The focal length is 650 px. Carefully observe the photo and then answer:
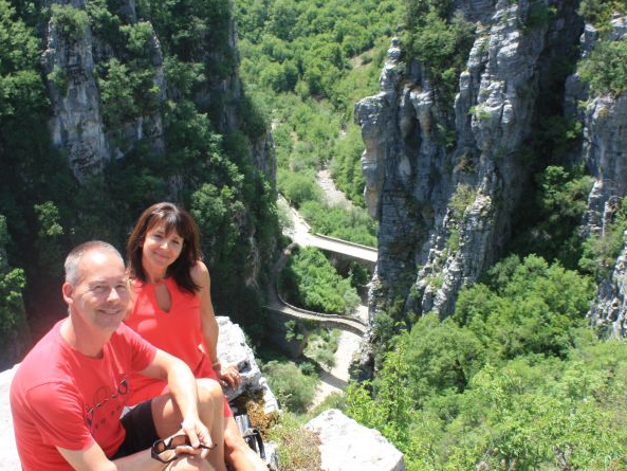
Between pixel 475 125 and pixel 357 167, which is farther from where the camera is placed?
pixel 357 167

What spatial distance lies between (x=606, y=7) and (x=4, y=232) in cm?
2384

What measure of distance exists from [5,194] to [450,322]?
2192cm

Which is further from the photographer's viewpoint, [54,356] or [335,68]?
[335,68]

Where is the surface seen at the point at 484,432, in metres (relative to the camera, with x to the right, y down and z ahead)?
(2.80, 3.21, 10.45)

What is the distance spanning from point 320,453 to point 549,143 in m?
18.8

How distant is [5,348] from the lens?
2735cm

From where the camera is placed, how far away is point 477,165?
22237 mm

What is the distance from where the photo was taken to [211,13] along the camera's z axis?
133 feet

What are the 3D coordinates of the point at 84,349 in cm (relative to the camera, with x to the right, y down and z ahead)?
(-132, 66, 377)

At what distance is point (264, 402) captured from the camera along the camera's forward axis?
6547 millimetres

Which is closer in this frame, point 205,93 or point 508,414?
point 508,414

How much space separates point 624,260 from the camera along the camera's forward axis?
52.5ft

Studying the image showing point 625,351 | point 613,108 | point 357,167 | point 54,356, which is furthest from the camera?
point 357,167

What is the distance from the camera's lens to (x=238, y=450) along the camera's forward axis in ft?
14.3

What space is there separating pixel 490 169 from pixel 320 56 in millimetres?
38214

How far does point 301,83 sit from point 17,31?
30179mm

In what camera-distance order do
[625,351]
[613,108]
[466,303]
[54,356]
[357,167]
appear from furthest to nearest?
1. [357,167]
2. [466,303]
3. [613,108]
4. [625,351]
5. [54,356]

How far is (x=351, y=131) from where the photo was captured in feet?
174

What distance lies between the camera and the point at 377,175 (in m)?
26.4

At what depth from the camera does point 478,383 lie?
14610 millimetres

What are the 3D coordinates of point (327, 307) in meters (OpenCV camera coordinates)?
(0.80, 4.15, 37.49)

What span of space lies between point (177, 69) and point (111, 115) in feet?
18.8
